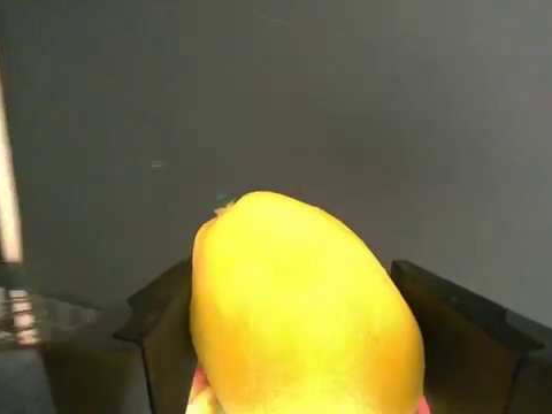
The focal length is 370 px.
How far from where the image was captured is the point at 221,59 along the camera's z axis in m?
0.23

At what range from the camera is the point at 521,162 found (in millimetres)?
192

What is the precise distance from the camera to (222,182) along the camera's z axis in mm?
246

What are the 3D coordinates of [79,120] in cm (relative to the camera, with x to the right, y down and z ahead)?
(-14.3, -6.3, 26.8)

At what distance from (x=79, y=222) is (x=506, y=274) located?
0.980ft

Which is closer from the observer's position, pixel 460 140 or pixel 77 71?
pixel 460 140

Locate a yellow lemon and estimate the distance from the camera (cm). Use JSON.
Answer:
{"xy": [299, 305], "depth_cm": 7.3}

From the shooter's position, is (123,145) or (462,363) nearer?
(462,363)

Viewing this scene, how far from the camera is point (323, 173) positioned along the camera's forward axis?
22.5cm

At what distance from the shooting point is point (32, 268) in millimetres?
323

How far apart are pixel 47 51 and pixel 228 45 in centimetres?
14.1

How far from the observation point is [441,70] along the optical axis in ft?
0.63

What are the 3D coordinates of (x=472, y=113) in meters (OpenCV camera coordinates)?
(0.102, -0.049, 0.193)

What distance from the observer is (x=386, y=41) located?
19.7 centimetres

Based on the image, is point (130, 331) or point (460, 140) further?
point (460, 140)

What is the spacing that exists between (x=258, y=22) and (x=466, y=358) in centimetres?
20.2

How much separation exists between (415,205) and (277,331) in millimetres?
165

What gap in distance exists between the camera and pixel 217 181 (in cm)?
24.7
